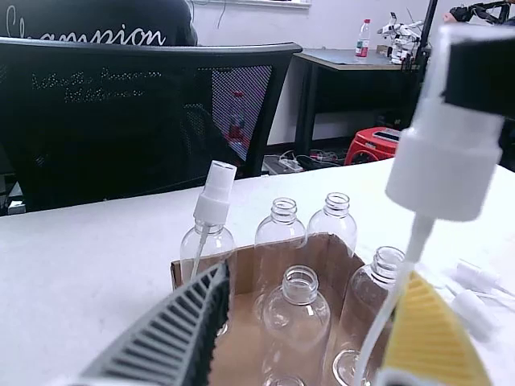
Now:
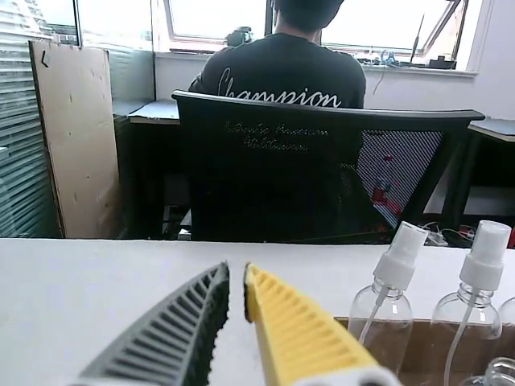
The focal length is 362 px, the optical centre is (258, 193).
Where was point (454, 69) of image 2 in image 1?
[290, 1]
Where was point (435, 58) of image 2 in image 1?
out of view
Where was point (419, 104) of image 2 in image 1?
[264, 37]
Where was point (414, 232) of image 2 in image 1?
[223, 169]
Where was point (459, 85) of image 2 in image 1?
[297, 17]
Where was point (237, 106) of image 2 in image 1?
[47, 49]
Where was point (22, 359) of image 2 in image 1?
out of view
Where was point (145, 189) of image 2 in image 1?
out of view
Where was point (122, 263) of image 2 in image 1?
out of view
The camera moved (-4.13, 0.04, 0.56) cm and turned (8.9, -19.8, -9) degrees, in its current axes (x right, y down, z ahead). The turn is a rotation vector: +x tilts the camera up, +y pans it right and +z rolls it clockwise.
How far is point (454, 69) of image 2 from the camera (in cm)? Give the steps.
Match in image 1: (290, 1)
Lens distortion: small
With the camera's turn undone = (290, 1) rotated by (-8.9, 19.8, 9) degrees = (446, 70)
Shift in x = 446 - 454 = -8 px, too small to triangulate
Depth by eye: about 275.3 cm
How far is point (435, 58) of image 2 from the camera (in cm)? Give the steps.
Match in image 1: out of view, so can't triangulate
Depth by eye: about 280.6 cm
